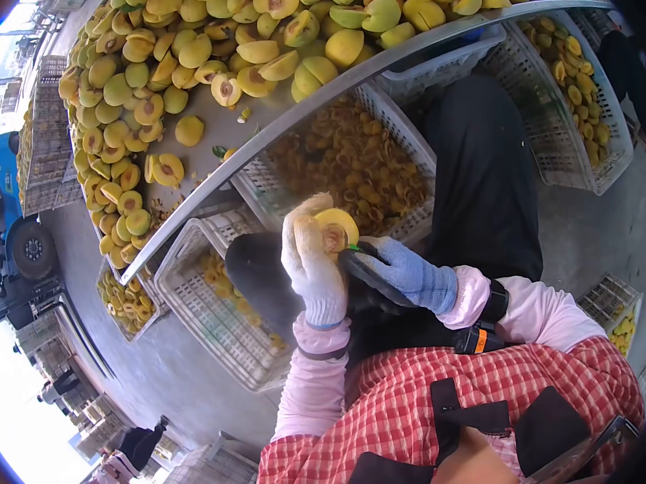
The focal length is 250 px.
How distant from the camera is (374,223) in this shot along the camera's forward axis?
2.172 feet

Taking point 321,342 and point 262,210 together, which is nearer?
point 321,342

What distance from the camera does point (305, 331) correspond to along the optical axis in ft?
0.952

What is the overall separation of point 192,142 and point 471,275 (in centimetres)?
47.2

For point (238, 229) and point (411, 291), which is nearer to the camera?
point (411, 291)

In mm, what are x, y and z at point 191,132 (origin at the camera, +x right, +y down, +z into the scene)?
(-226, -190, 357)

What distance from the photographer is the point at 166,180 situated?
37.6cm

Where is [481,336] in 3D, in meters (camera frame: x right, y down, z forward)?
(0.184, 0.109, 0.229)

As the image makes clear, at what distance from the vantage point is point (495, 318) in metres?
0.239

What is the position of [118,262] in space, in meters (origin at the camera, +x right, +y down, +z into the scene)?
(-0.488, 0.051, 0.447)

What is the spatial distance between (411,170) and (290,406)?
60.7cm

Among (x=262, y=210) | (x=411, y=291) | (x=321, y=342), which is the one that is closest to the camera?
(x=411, y=291)

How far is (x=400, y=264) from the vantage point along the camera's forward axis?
9.72 inches

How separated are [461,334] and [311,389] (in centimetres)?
20.0

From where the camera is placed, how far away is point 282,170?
0.713m

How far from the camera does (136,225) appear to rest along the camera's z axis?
1.317 ft

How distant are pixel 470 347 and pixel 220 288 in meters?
0.843

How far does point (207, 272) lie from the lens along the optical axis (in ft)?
2.751

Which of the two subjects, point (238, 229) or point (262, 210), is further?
point (238, 229)

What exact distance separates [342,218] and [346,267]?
53 mm

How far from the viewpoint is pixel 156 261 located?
2.529ft

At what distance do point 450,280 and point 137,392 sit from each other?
9.088 ft

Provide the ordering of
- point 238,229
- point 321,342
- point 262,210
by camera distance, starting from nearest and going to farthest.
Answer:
1. point 321,342
2. point 262,210
3. point 238,229
